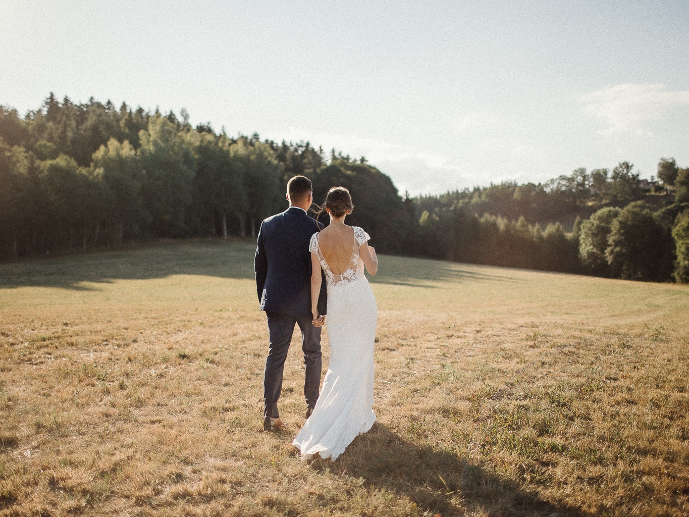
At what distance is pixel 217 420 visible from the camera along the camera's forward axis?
4924 millimetres

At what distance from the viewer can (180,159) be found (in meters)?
43.5

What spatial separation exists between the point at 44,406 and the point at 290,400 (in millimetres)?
3356

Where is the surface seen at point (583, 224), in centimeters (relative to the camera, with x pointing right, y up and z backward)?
(3706, 523, -6220)

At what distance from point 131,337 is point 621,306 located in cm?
1921

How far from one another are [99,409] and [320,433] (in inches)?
126

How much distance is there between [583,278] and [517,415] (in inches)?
1505

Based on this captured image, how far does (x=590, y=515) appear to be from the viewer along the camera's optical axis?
11.0ft

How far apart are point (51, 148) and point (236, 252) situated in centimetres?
2255

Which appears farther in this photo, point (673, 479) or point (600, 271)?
point (600, 271)

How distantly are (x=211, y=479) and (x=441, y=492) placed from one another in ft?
6.97

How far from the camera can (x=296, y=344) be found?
8.94 meters

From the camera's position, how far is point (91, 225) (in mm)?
39097

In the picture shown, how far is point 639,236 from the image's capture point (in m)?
53.9

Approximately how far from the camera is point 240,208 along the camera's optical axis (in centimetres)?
4926

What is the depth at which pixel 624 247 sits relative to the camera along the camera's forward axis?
178 ft

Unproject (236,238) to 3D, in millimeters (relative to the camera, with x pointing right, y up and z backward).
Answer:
(-14968, 2835, -53514)

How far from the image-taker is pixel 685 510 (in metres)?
3.42

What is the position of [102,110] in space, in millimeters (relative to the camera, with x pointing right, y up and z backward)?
(-36171, 22014, -56742)

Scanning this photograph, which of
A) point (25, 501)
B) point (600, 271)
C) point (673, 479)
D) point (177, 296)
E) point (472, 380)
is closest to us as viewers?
point (25, 501)

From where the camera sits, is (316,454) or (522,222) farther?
(522,222)

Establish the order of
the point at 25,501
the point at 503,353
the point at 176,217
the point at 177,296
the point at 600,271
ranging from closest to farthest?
the point at 25,501, the point at 503,353, the point at 177,296, the point at 176,217, the point at 600,271
